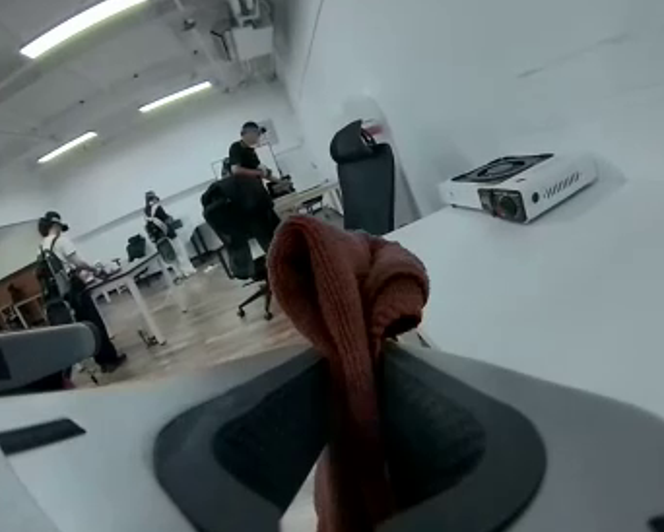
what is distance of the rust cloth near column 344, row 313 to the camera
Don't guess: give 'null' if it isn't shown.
~95 millimeters

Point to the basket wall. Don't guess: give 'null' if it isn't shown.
null

